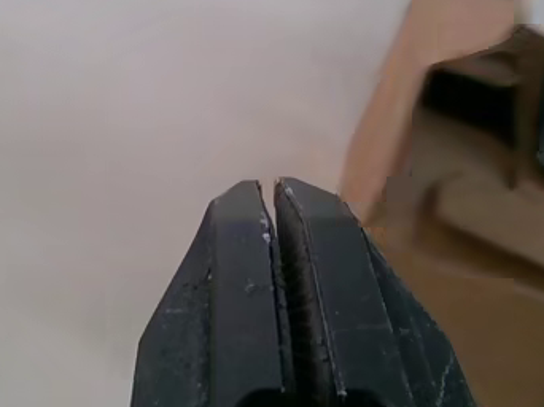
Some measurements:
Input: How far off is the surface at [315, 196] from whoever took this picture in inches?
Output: 3.4
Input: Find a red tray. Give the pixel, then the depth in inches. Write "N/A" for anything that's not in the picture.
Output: N/A
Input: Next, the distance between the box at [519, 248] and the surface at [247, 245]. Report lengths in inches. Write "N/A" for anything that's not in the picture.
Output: 3.8
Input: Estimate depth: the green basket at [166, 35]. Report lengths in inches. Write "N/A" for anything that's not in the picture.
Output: N/A
